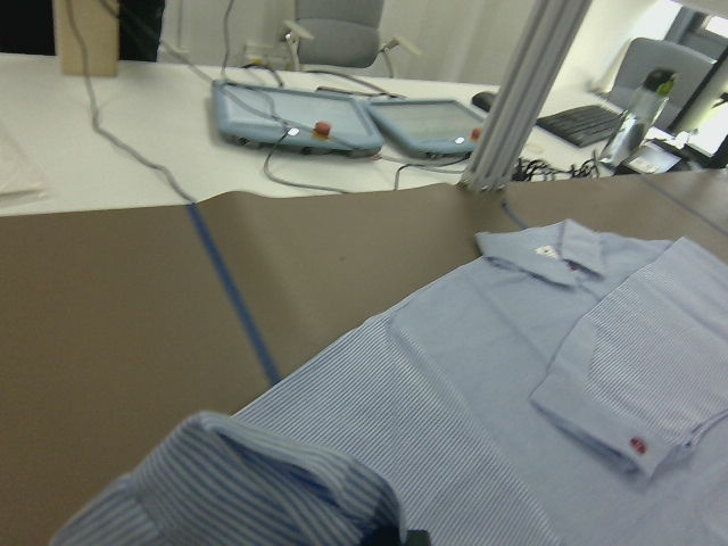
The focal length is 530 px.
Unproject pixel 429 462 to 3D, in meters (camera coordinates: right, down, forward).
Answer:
(0.049, 0.140, 0.396)

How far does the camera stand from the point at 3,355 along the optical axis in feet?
1.20

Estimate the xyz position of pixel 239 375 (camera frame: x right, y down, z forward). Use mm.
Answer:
(-98, 78, 414)

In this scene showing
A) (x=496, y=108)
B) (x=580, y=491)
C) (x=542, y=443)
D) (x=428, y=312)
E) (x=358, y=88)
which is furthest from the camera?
(x=358, y=88)

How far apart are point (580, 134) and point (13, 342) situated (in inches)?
52.47

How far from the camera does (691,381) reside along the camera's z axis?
1.880 feet

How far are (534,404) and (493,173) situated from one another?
376 mm

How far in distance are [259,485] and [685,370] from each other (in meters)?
0.53

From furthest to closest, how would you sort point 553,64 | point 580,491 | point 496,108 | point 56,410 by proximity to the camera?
point 496,108 > point 553,64 > point 580,491 > point 56,410

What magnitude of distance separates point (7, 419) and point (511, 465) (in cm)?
35.2

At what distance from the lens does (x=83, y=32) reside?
956mm

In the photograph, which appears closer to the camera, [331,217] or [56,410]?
[56,410]

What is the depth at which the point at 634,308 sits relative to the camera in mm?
659

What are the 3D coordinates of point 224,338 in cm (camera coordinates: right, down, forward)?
(-11.7, 5.2, 44.3)

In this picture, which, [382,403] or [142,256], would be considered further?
[142,256]

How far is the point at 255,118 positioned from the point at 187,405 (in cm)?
73.0

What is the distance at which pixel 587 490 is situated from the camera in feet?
1.36

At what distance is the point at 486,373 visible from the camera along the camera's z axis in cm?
50.3

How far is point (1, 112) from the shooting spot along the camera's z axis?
858mm

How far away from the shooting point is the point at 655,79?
1.10m

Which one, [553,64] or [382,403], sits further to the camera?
[553,64]

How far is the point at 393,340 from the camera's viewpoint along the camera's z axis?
0.50 meters

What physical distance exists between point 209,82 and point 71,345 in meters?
0.93
